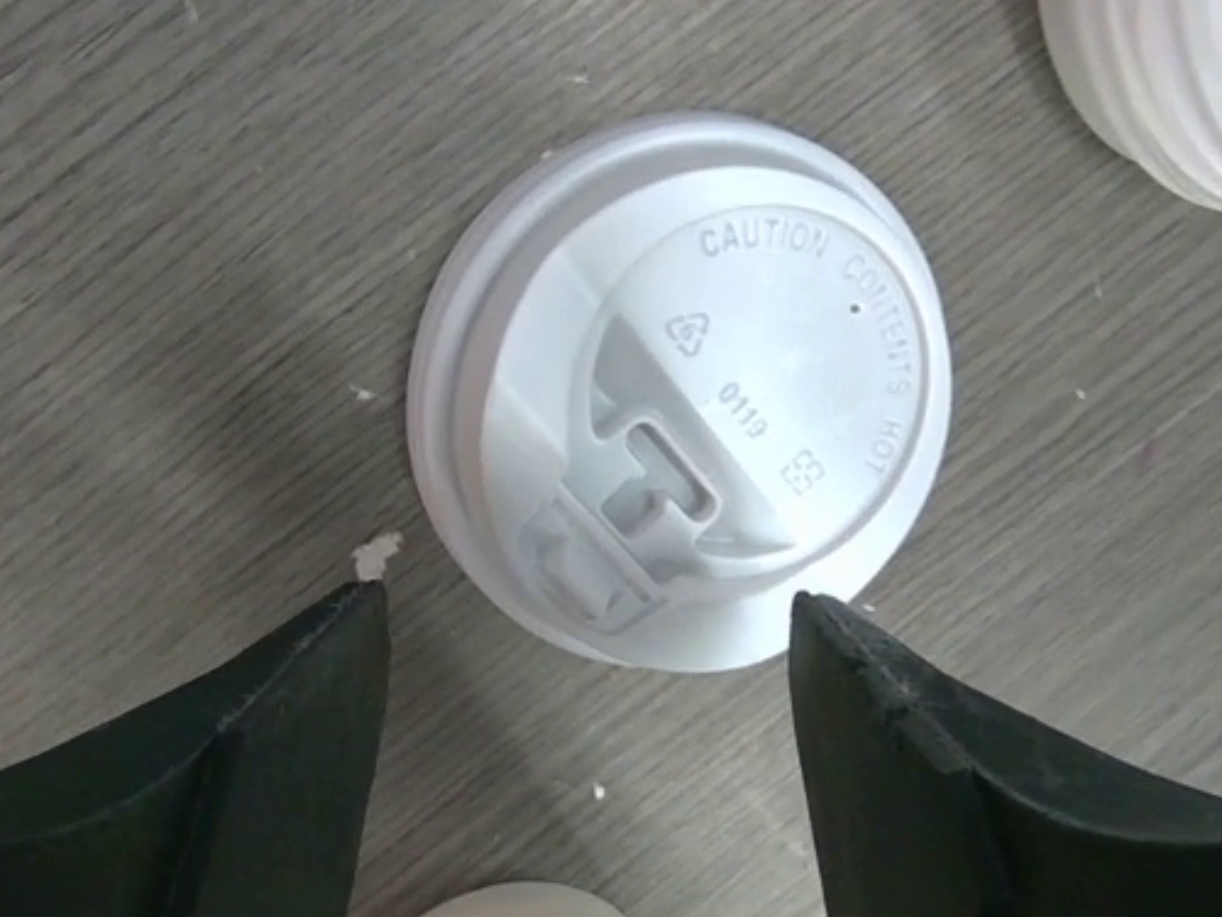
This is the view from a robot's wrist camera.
Input: Does a 10 centimetres opening suffice to grasp the lid near (678, 368) across its width? Answer in JSON.
Output: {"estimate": true}
Input: please estimate depth for the lid near (678, 368)
Report lengths in cm. Answer in JSON.
Output: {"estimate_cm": 15.6}
